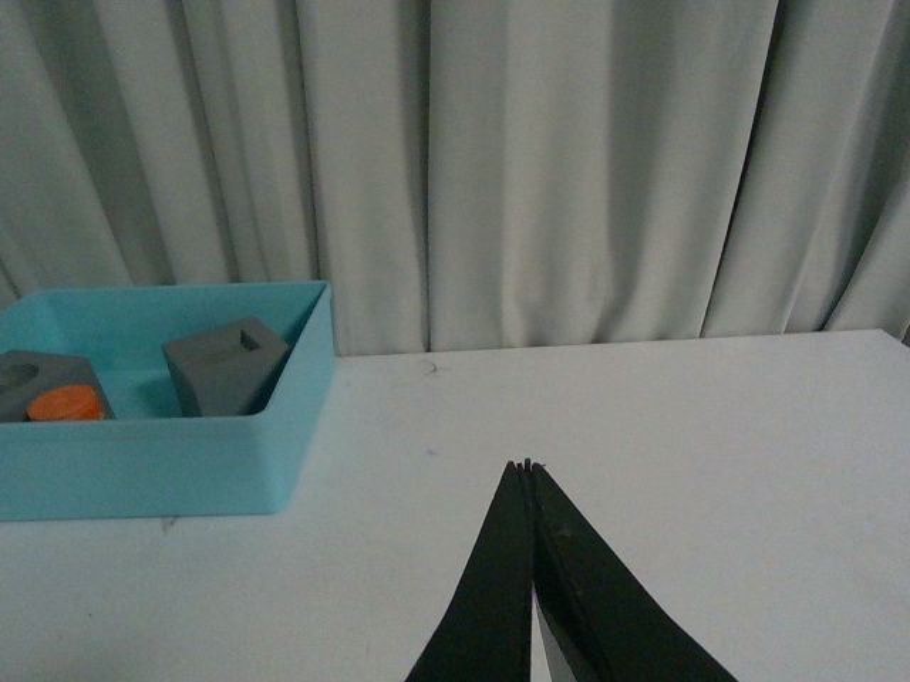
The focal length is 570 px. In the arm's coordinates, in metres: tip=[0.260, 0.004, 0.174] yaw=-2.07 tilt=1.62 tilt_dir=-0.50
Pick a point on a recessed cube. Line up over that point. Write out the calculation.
Recessed cube: pixel (225, 368)
Spot straight below the gripper: below the image
Gap right in the image ≈ -0.212 m
Gap up in the image ≈ 0.341 m
Image right, in the arm's axes = (cos(yaw), sin(yaw)) = (cos(-2.07), sin(-2.07)) = (-0.479, -0.878)
Image up, in the arm's axes = (-sin(yaw), cos(yaw)) = (0.878, -0.479)
Move = gap right * image right + gap up * image up = -0.212 * (-0.479, -0.878) + 0.341 * (0.878, -0.479) = (0.401, 0.023) m
Target = tip + move = (0.260, 0.004) + (0.401, 0.023) = (0.661, 0.027) m
Length of the move = sqrt(0.401^2 + 0.023^2) = 0.402 m
Lined up before moving (within 0.02 m)? 0.402 >= 0.02, so no
